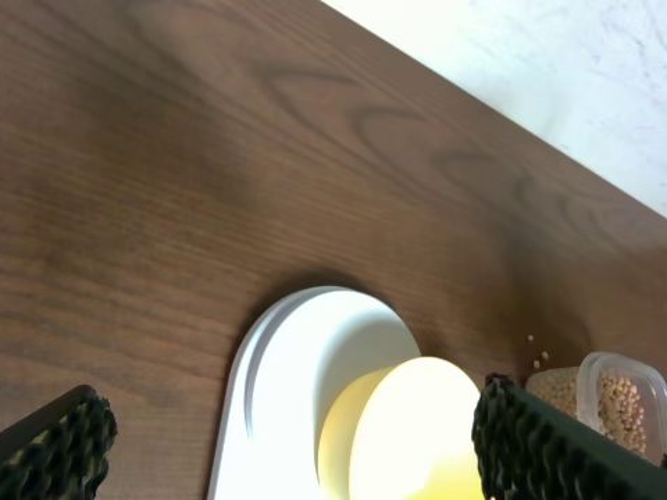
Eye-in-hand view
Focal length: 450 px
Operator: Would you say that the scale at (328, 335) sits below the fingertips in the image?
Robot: No
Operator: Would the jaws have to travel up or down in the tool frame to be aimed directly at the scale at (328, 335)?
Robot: Down
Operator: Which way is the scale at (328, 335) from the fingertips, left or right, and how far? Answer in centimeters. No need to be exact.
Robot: 2 centimeters to the right
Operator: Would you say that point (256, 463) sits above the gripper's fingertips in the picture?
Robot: No
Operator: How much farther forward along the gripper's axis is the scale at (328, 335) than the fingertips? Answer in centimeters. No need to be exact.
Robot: About 16 centimeters
